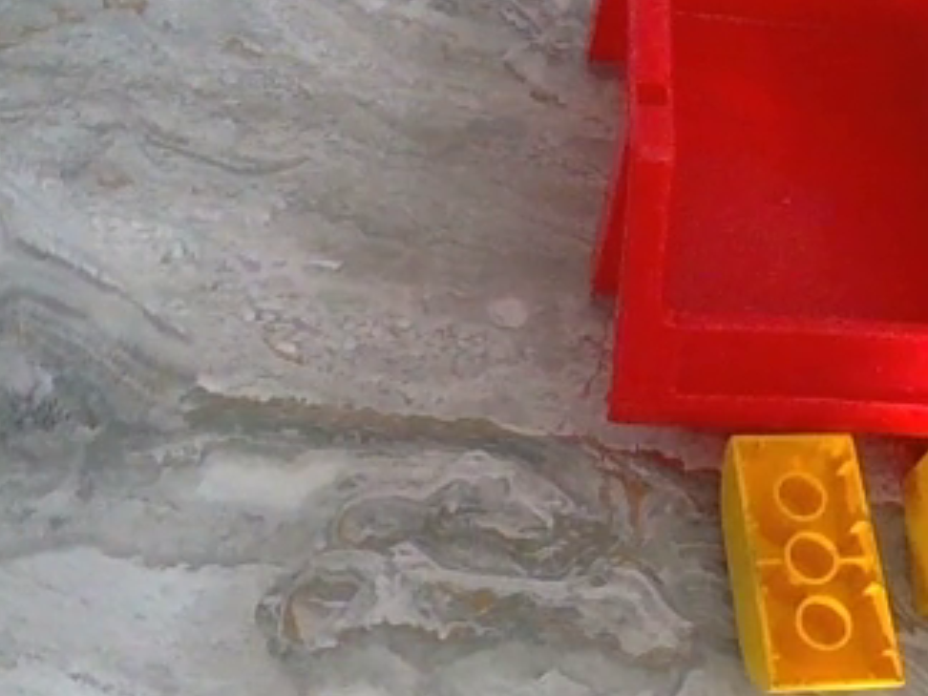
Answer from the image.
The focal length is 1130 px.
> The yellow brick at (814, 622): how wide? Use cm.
about 3.5cm
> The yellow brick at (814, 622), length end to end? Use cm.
about 6.3cm
